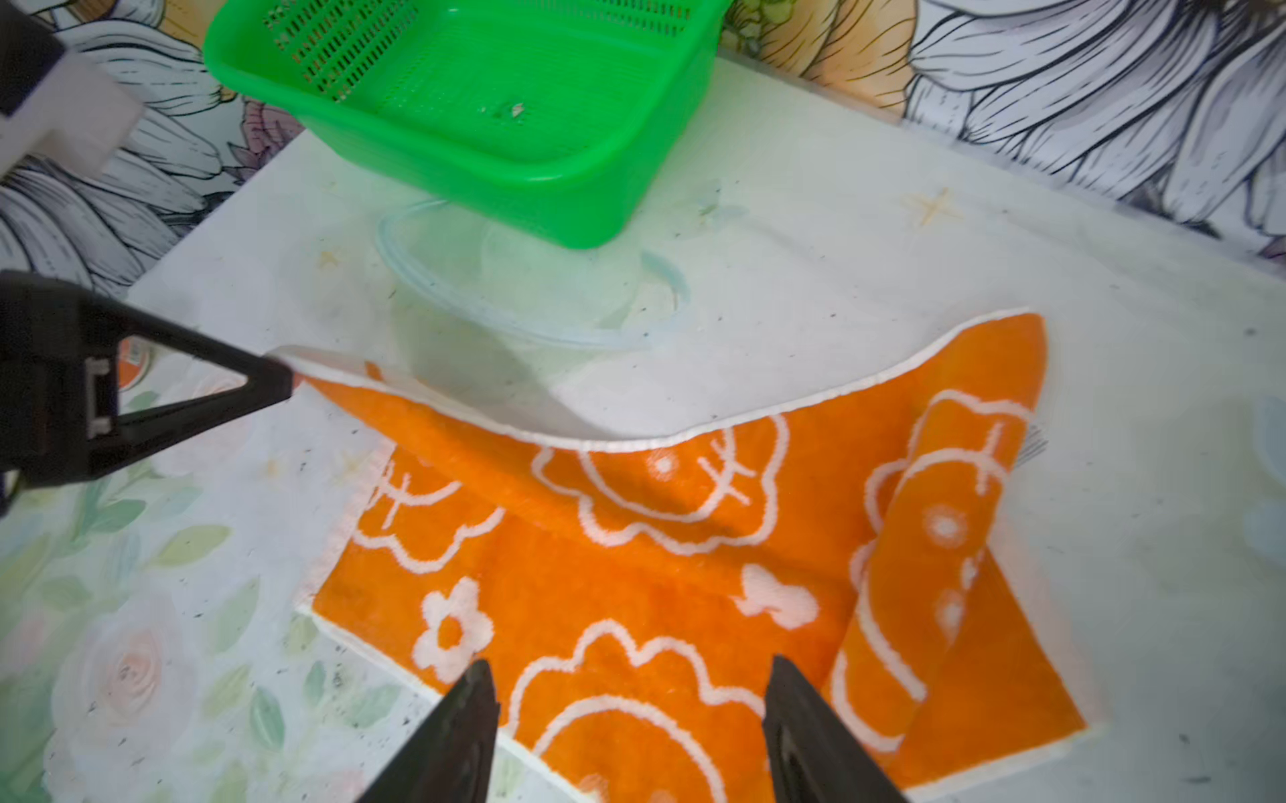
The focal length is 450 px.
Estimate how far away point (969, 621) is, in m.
0.224
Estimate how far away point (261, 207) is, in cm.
41.5
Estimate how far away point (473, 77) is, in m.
0.417
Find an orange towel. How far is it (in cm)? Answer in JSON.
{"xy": [627, 567], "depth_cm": 25.7}
